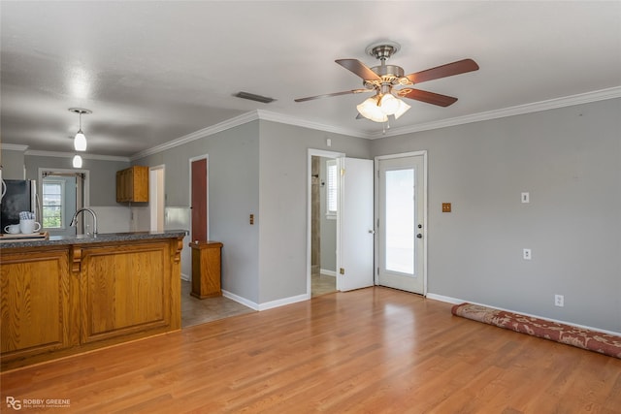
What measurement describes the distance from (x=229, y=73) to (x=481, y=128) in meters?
3.16

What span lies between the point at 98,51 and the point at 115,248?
66.0 inches

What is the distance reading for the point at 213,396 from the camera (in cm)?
249

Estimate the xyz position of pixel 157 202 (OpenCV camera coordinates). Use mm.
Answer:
(-3293, -105, 7766)

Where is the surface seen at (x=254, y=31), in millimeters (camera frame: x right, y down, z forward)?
(-367, -1155, 2371)

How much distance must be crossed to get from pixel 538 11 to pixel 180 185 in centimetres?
550

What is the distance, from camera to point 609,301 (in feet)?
11.6

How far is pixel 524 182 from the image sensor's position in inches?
163

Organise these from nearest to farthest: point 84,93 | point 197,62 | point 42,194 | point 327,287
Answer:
point 197,62
point 84,93
point 327,287
point 42,194

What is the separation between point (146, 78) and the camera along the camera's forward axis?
3.24m

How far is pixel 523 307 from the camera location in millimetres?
4141

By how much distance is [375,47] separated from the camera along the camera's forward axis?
2.54 meters

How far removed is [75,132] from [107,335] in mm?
3790

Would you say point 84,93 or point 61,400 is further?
point 84,93

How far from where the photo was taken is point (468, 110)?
170 inches

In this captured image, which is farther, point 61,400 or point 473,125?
point 473,125

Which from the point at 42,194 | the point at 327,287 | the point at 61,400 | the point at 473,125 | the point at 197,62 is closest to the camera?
the point at 61,400

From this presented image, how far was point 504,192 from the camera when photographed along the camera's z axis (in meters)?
4.30

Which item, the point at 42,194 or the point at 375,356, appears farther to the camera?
the point at 42,194

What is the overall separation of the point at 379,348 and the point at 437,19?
2683mm

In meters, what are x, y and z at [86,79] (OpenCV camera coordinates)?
(-2.02, -1.16, 3.25)

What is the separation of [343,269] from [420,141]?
2172 mm

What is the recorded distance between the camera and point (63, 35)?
94.7 inches
